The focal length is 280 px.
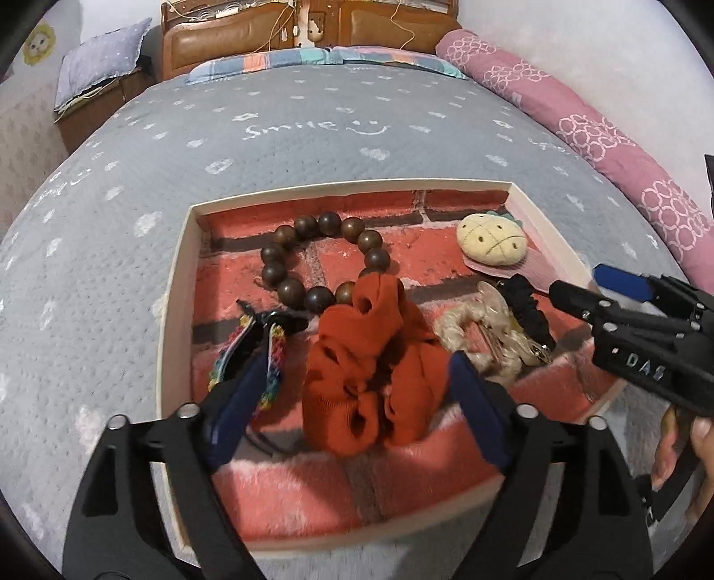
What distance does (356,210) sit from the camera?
0.242 m

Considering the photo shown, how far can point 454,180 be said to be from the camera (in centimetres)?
24.7

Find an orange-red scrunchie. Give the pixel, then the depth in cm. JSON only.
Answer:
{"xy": [375, 362], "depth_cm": 12.6}

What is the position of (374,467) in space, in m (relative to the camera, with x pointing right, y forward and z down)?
(0.009, 0.125, 0.099)

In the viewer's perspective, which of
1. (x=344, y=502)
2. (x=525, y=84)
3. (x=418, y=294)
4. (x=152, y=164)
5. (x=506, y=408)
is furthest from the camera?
(x=525, y=84)

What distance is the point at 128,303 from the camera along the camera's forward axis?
0.172m

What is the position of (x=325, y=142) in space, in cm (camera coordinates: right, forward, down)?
(-4.3, 34.6, -19.5)

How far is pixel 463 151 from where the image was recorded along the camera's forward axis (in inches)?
14.69

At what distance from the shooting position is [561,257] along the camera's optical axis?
0.216 meters

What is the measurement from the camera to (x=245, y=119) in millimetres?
419

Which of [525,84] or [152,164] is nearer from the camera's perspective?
[152,164]

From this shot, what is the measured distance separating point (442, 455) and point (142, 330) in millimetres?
222

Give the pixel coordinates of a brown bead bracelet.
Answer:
(321, 263)

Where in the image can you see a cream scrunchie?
(482, 330)

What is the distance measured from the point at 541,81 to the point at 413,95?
65.3 cm

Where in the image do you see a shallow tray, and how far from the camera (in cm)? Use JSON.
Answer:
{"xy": [176, 285], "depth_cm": 15.3}

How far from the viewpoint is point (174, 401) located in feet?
0.378

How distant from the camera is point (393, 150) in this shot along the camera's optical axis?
346 millimetres

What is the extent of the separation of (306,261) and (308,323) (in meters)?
0.054

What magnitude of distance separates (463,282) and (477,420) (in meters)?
0.143

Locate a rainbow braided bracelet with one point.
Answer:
(276, 355)

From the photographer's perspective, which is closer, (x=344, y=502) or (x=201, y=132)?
(x=344, y=502)
